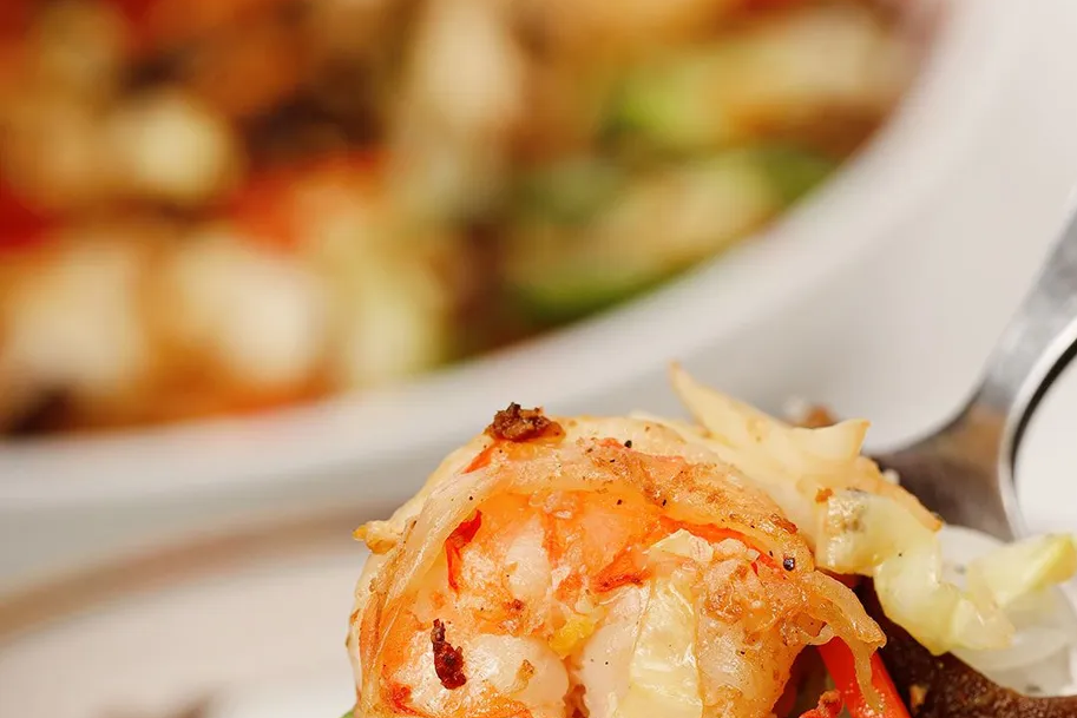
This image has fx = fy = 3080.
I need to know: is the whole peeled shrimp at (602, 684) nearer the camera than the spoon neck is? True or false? True
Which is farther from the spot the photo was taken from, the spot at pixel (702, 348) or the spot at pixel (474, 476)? The spot at pixel (702, 348)
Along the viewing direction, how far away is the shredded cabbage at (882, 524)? ~8.5 inches
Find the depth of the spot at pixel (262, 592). ~11.9 inches
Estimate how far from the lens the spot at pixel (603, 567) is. ~8.2 inches
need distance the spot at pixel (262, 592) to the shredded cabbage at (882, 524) ~4.0 inches
